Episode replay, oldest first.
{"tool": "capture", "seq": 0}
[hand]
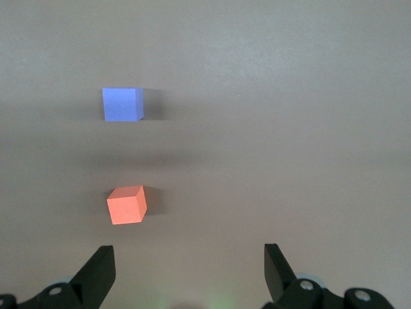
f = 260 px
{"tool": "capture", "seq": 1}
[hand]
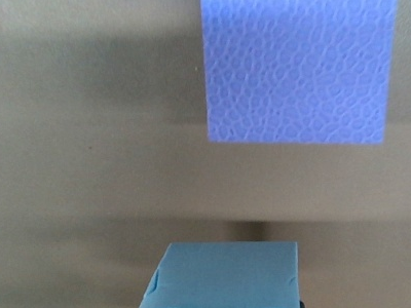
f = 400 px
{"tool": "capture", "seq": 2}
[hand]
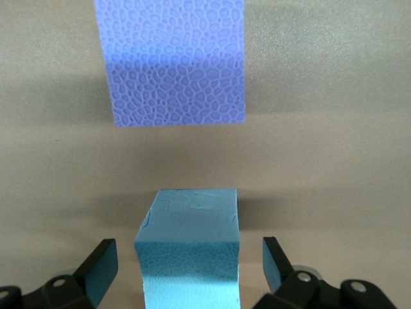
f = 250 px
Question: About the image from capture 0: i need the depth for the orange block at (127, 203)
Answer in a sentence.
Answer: From where the picture was taken, the orange block at (127, 203) is about 522 mm away.

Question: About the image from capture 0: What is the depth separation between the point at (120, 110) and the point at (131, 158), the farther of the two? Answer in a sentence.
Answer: Relative to the point at (120, 110), the point at (131, 158) is further back by 93 mm.

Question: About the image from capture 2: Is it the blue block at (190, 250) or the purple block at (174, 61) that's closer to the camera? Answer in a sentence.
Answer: The nearer to the camera, of the blue block at (190, 250) and the purple block at (174, 61), is the purple block.

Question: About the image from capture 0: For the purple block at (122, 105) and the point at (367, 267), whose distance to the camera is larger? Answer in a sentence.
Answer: Out of the purple block at (122, 105) and the point at (367, 267), the one further from the camera is the point at (367, 267).

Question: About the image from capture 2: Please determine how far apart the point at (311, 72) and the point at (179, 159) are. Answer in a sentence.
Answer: The point at (311, 72) and the point at (179, 159) sit about 105 mm from each other.

